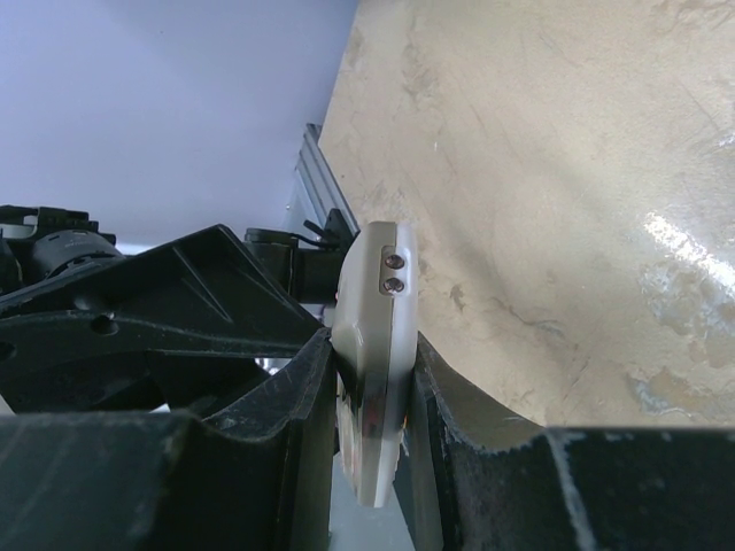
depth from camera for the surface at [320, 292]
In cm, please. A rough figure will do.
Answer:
49 cm or so.
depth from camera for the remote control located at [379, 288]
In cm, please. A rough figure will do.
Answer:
11 cm or so.
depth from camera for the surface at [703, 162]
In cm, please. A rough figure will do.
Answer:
20 cm or so.
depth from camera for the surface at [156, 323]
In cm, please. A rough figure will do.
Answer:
16 cm or so.
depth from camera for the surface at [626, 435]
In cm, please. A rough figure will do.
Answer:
3 cm or so.
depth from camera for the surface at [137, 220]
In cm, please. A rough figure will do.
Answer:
72 cm or so.
